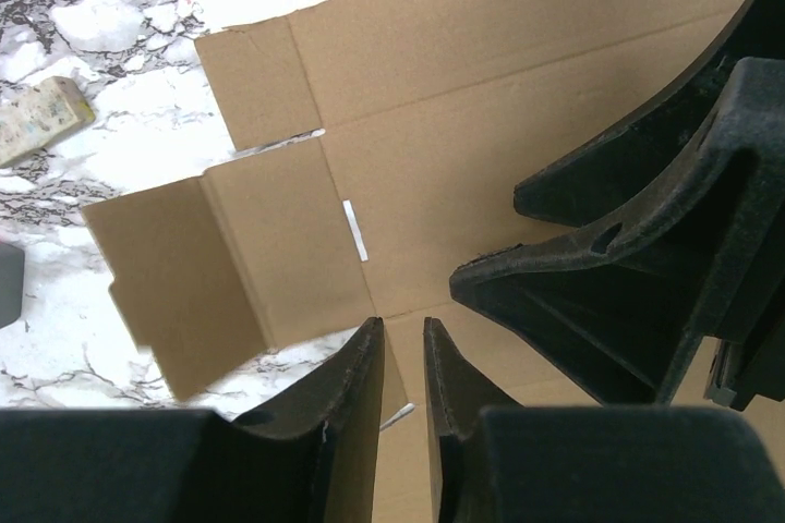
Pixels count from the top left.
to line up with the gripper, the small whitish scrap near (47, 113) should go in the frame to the right.
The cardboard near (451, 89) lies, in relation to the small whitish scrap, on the right side of it in the image.
